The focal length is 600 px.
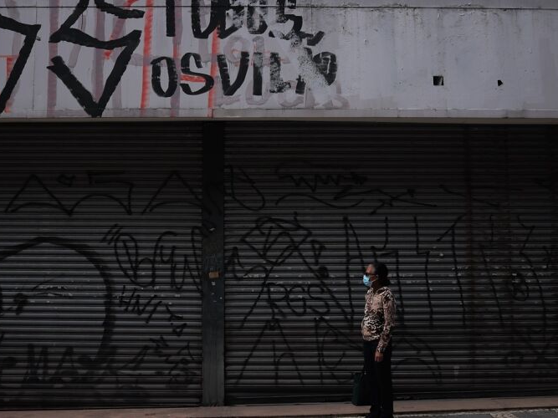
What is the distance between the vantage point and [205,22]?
275 inches

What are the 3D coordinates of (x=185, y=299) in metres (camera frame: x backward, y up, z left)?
(-7.11, -1.08, 1.11)

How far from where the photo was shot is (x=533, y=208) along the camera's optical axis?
24.6 ft

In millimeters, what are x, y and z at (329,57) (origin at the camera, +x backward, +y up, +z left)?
(-7054, 1769, -583)

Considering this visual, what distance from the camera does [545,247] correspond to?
7.49 metres

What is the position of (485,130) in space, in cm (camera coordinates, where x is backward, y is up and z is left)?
(-754, 96, -254)

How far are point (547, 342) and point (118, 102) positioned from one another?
5.82 meters

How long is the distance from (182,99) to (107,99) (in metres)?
0.86

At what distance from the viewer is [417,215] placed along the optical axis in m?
7.38

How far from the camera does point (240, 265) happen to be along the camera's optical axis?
7.18 metres

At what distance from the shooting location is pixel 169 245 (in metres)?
7.15

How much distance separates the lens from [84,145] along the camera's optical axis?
7.17 m

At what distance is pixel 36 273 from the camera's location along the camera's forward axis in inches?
278

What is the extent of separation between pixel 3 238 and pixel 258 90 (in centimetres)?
351

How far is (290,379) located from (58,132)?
4050mm

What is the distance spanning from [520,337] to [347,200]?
2644 millimetres

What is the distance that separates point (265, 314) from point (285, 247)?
0.84 meters

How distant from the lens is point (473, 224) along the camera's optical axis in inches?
293
